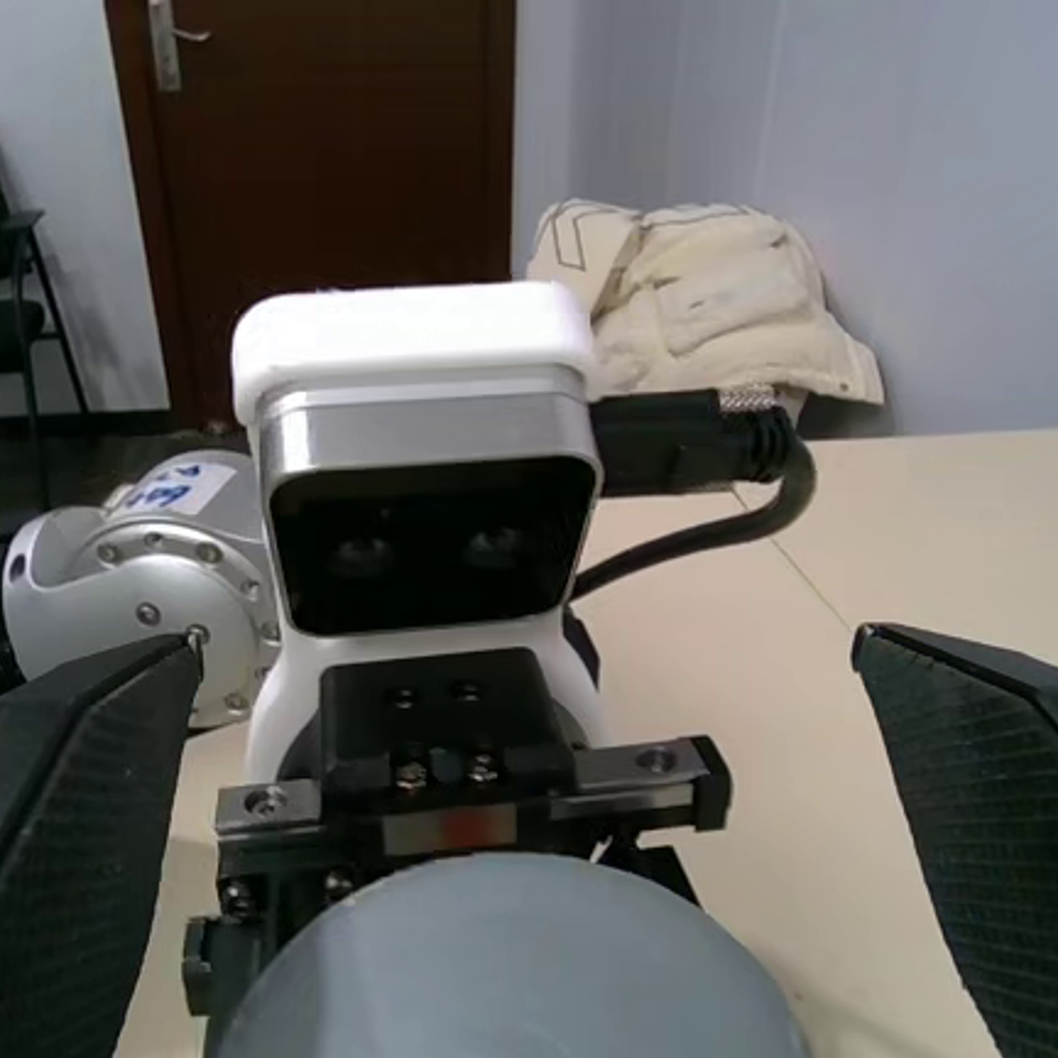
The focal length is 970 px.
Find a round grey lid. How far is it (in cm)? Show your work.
Pixel: (498, 1010)
Opposite edges: (236, 1015), (789, 1015)
Span in pixels = 789 - 236 = 553 px
True span ≈ 5.0 cm
Depth = focal length * true span / span in pixels = 970 * 5.0 / 553 = 8.8 cm
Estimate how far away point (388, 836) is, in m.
0.131
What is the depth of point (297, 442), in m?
0.112
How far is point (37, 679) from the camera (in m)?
0.082
